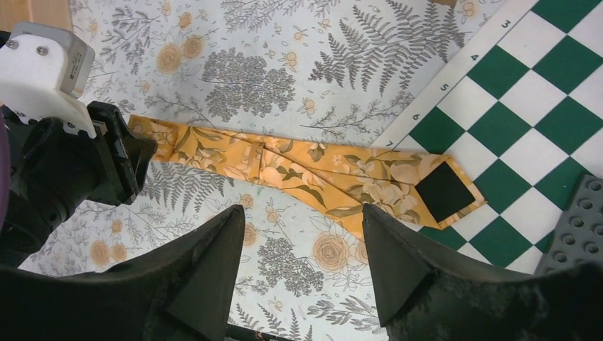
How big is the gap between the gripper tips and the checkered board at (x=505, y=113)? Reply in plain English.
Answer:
Close to 9.3 inches.
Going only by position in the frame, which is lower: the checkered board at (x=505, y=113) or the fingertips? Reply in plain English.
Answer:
In the frame, the fingertips appear lower than the checkered board at (x=505, y=113).
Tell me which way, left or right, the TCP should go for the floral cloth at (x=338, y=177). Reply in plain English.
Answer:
Looks like right.
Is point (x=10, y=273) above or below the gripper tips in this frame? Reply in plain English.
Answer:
In the frame, point (x=10, y=273) is below the gripper tips.
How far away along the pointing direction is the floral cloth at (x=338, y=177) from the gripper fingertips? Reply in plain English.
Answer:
The floral cloth at (x=338, y=177) is 4.9 inches ahead.
